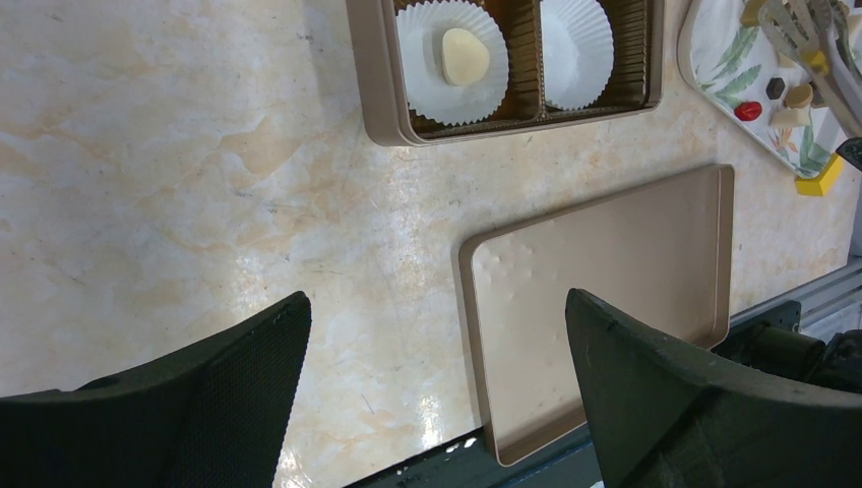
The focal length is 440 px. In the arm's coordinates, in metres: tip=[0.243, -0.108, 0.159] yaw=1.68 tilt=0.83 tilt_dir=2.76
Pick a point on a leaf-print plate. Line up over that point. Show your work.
Leaf-print plate: at (728, 58)
Where the gripper would land: (331, 241)
Offset right in the image: about 0.381 m
Offset up in the image: about 0.153 m
Image right, in the arm's axes = (cos(yaw), sin(yaw)) = (cos(1.68), sin(1.68)) = (-0.109, 0.994)
Image up, in the arm's axes = (-sin(yaw), cos(yaw)) = (-0.994, -0.109)
Move = offset right * image right + offset up * image up = 0.381 * (-0.109, 0.994) + 0.153 * (-0.994, -0.109) = (-0.194, 0.362) m
Goal = tip + move = (0.243, -0.108) + (-0.194, 0.362) = (0.049, 0.254) m
Distance to move = sqrt((-0.194)^2 + 0.362^2) = 0.411 m
Lined up to begin with (within 0.02 m)? 0.411 >= 0.02, so no
